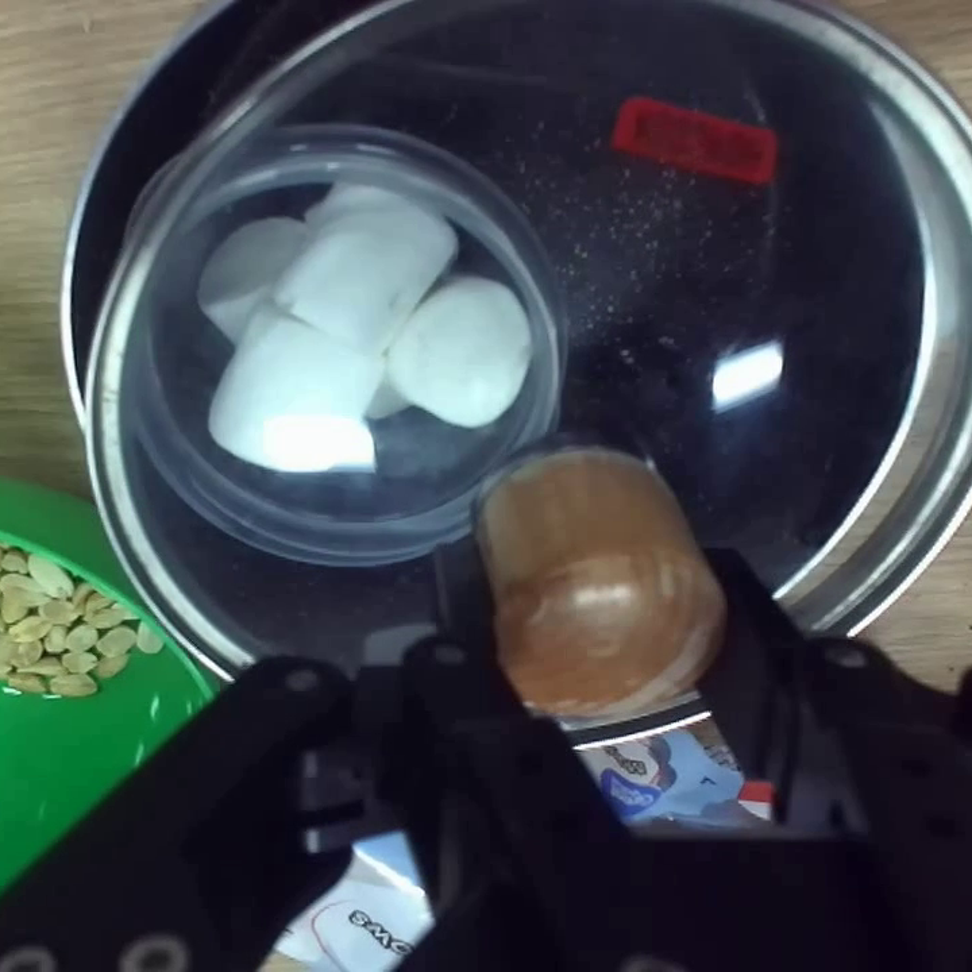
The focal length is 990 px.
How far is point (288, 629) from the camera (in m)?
0.21
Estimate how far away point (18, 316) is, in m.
0.27
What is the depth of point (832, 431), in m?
0.20
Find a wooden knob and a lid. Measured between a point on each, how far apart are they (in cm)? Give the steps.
Wooden knob: pixel (596, 581), depth ≈ 14.8 cm
Lid: pixel (834, 323), depth ≈ 19.1 cm
Difference across the image ≈ 7.1 cm
Depth difference = 19.1 - 14.8 = 4.3 cm
Total distance = √(difference across the image² + depth difference²) = √(7.1² + 4.3²) = 8.3 cm
